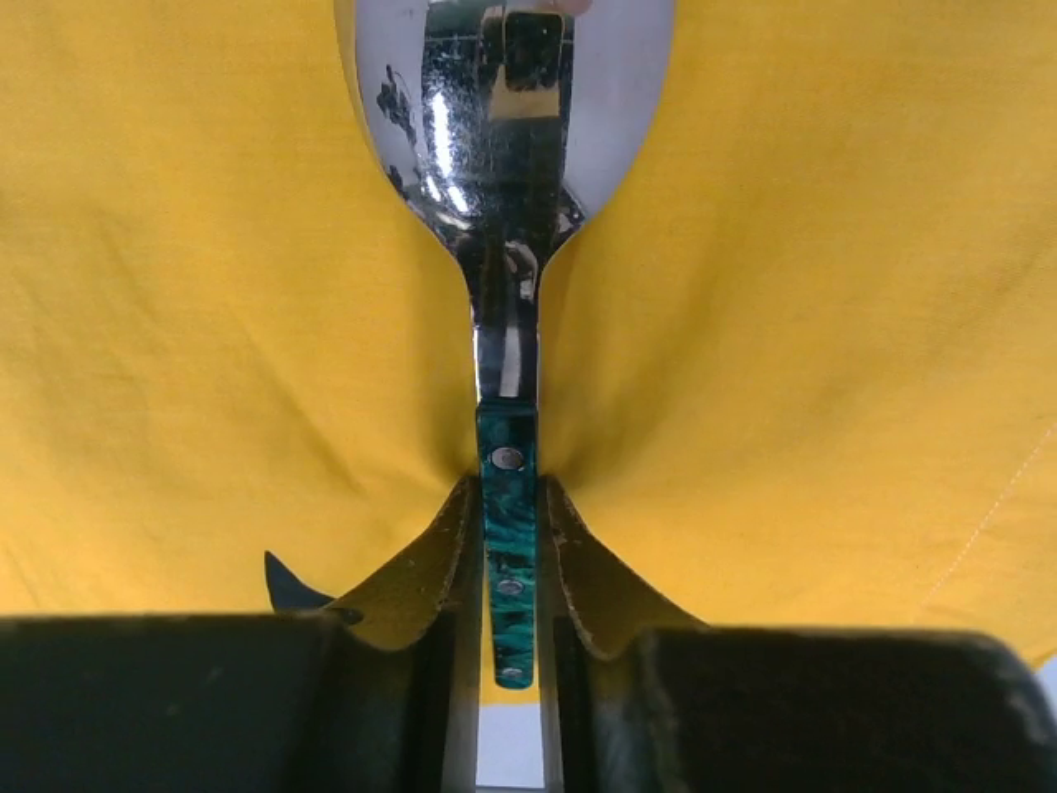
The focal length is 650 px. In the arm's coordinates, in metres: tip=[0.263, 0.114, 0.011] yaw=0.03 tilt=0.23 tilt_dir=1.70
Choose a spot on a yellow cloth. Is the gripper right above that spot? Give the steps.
Yellow cloth: pixel (801, 322)
Spot straight below the gripper: (512, 489)
Offset right in the picture ≈ 0.051 m
Offset up in the picture ≈ 0.048 m
Picture right, in the arm's axes = (cos(yaw), sin(yaw)) = (cos(0.03), sin(0.03)) = (1.000, 0.030)
Picture up, in the arm's axes = (-sin(yaw), cos(yaw)) = (-0.030, 1.000)
Move = offset right * picture right + offset up * picture up = 0.051 * (1.000, 0.030) + 0.048 * (-0.030, 1.000) = (0.050, 0.050) m
Goal = tip + move = (0.263, 0.114) + (0.050, 0.050) = (0.313, 0.164) m
Distance to move = sqrt(0.050^2 + 0.050^2) = 0.071 m
Lined up (within 0.02 m)? 0.071 >= 0.02, so no
